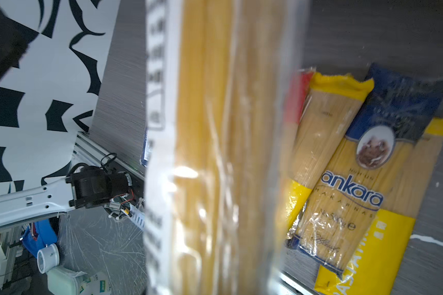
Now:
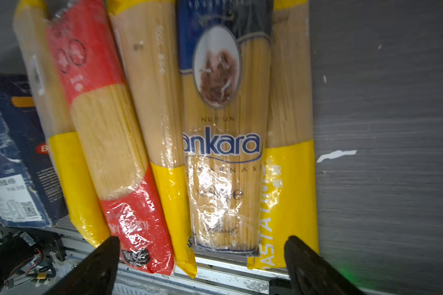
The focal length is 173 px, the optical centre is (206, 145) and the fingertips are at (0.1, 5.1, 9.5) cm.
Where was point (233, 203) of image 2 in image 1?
[345, 230]
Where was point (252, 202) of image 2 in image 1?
[358, 237]
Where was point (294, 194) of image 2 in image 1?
[386, 250]
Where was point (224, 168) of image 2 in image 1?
[350, 205]
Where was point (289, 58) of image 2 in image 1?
[419, 162]
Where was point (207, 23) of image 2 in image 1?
[379, 122]
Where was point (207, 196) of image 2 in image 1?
[328, 216]
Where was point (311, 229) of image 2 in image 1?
[386, 286]
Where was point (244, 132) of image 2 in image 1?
[375, 190]
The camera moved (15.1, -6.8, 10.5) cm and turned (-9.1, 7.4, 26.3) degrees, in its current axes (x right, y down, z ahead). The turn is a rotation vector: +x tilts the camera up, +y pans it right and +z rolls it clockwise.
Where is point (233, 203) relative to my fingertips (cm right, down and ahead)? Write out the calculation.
Match in image 1: (345, 230)
Lens distortion: small
With the camera's turn undone = (345, 230) rotated by (9.1, -7.4, -26.3) degrees = (322, 137)
Disparity in x = 322 - 233 = 89 px
Pixels from centre = 322 - 206 = 116 px
Depth = (focal length · move right - pixels from centre · move ahead) / disparity = (173 · 15.1 - 116 · 10.5) / 89 = (2612.3 - 1218) / 89 = 1394.3 / 89 = 15.7 cm
Right of the camera ≈ 2.5 cm
Down from the camera ≈ 4.9 cm
Offset = (right, down, depth) - fingertips = (2.5, 4.9, 15.7) - (0.1, 5.1, 9.5) = (2.4, -0.2, 6.2) cm
Would closing now pinch that exact spot? no
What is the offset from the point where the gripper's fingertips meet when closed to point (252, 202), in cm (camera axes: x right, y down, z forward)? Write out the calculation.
Match in image 1: (358, 237)
Lens distortion: small
With the camera's turn undone = (358, 237) rotated by (9.1, -7.4, -26.3) degrees = (333, 138)
Disparity in x = 333 - 252 = 81 px
Pixels from centre = 333 - 206 = 127 px
Depth = (focal length · move right - pixels from centre · move ahead) / disparity = (173 · 15.1 - 127 · 10.5) / 81 = (2612.3 - 1333.5) / 81 = 1278.8 / 81 = 15.8 cm
Right of the camera ≈ 4.3 cm
Down from the camera ≈ 4.9 cm
Offset = (right, down, depth) - fingertips = (4.3, 4.9, 15.8) - (0.1, 5.1, 9.5) = (4.2, -0.2, 6.3) cm
Would closing now pinch that exact spot? no
